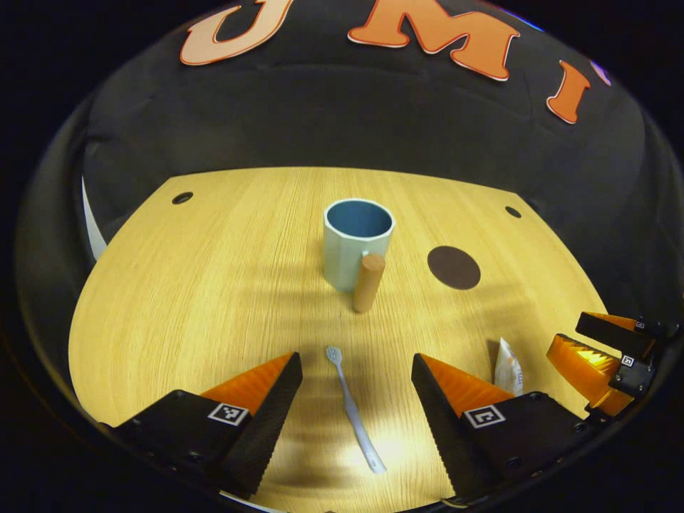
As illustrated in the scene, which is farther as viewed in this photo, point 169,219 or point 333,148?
point 333,148

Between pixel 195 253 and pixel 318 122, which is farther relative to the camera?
pixel 318 122

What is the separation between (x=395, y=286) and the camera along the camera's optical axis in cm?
26.2

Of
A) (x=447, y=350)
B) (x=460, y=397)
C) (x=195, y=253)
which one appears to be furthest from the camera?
(x=195, y=253)

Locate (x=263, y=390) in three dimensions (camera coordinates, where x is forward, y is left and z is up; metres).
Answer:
(0.086, 0.039, -0.072)

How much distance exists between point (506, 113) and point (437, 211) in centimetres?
37.8

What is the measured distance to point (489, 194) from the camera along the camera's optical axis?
1.573 feet

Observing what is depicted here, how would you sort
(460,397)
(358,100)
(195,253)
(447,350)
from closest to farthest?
(460,397) < (447,350) < (195,253) < (358,100)

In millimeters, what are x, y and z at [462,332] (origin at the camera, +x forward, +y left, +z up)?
(219, -135, -98)

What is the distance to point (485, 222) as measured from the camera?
1.254 feet

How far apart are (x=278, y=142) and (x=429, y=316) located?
20.35 inches

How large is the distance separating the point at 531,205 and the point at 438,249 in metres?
0.428

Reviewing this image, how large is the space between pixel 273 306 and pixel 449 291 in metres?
0.210

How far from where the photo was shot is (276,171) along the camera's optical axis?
0.464 meters

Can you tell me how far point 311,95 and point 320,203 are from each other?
294mm

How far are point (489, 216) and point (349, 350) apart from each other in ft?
1.362

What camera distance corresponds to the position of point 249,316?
219mm

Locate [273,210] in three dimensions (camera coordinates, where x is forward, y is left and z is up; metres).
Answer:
(0.354, 0.113, 0.085)

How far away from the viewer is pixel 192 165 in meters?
0.476

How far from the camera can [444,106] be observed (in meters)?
0.390

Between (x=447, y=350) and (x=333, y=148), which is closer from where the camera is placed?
(x=447, y=350)

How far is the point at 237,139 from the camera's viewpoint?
440mm

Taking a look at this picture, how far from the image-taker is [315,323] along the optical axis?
222 millimetres
